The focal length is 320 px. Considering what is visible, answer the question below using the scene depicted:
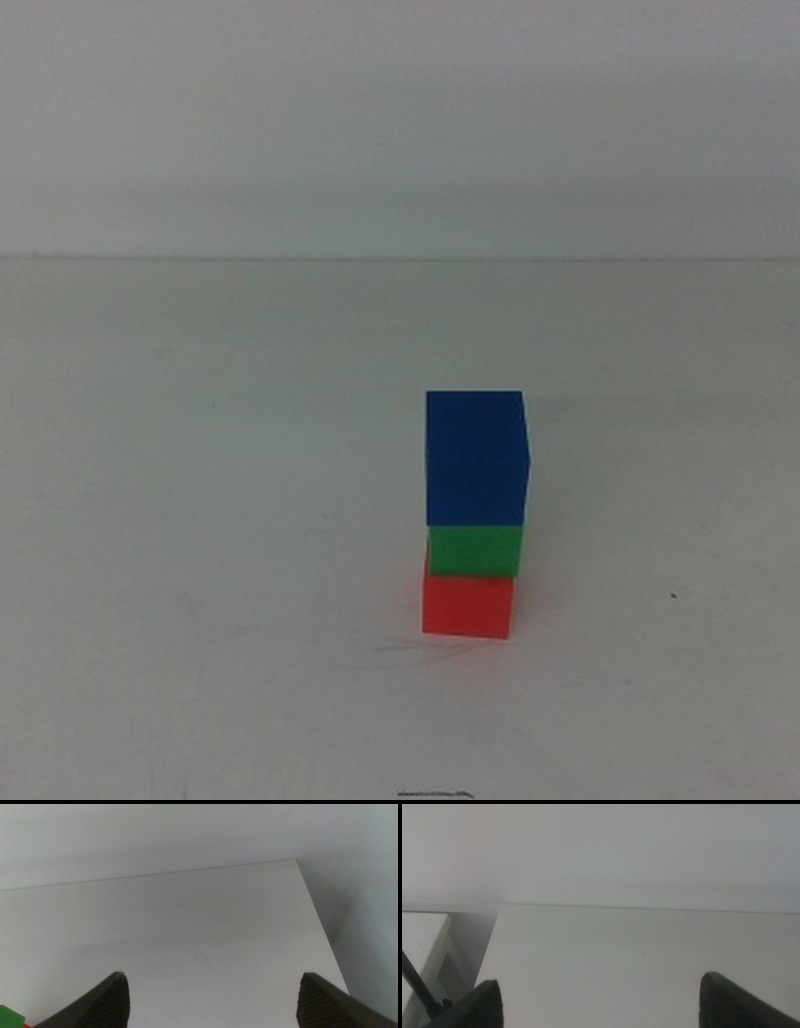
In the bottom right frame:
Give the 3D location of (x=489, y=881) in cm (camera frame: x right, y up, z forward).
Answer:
(-22.4, 7.0, 65.4)

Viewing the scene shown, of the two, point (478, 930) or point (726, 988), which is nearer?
point (726, 988)

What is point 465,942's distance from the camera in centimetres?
80.2

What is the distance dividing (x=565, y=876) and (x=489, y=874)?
15.0 centimetres

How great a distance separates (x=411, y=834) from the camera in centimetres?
57.9

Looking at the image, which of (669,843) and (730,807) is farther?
(669,843)

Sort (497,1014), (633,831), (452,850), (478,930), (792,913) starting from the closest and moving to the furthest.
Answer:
(497,1014), (633,831), (452,850), (792,913), (478,930)

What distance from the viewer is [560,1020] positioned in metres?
0.514

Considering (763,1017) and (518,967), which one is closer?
(763,1017)

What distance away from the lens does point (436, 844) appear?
0.593 metres

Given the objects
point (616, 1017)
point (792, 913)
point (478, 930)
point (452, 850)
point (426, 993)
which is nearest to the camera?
point (426, 993)

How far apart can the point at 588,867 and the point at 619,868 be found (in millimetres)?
60

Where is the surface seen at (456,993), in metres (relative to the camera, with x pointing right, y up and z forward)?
(-0.347, -0.186, 0.775)

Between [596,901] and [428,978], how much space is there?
0.348 meters

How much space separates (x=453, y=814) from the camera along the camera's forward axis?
0.550 meters

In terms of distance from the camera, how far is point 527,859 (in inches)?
24.09

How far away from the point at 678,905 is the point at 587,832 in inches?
9.93

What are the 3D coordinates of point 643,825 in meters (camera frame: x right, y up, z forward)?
(0.072, 0.153, 0.554)

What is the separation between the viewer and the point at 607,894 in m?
0.667

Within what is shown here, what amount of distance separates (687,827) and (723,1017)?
502 millimetres

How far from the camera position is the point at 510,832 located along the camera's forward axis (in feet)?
1.871

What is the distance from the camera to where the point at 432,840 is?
0.588m
